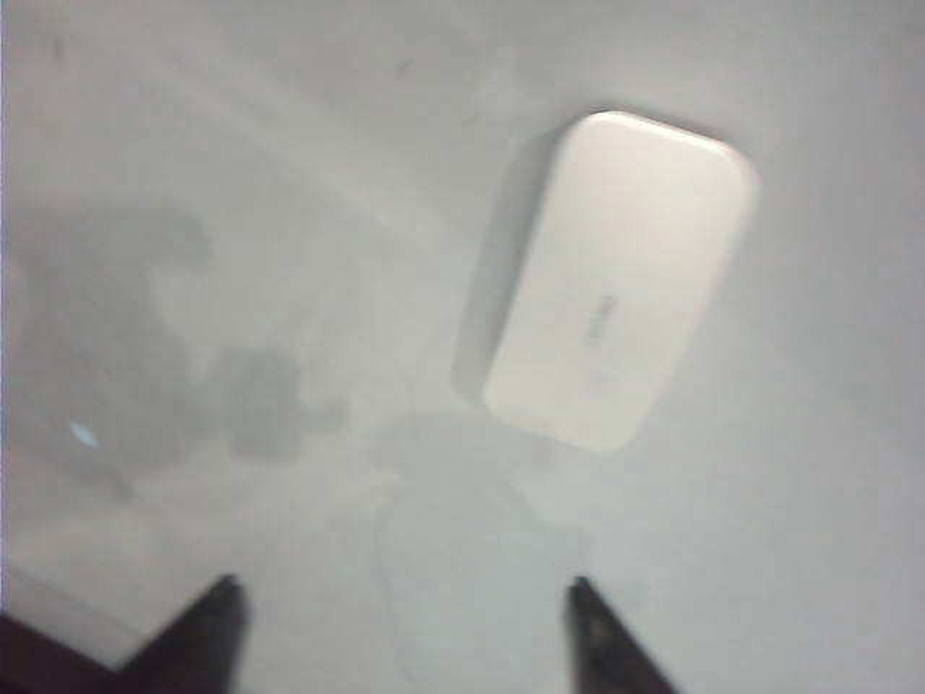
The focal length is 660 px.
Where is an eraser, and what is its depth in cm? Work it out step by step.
Position in the image: (614, 276)
Edges: (526, 254), (702, 312)
Size in pixels = √((702 − 526)² + (312 − 254)²) = 185 px
Physical size ≈ 7.0 cm
Depth = focal length × physical size ÷ size in pixels = 660 × 7.0 ÷ 185 = 25.0 cm
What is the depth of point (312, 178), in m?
0.253
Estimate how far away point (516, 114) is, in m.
0.228
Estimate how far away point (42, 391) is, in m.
0.340
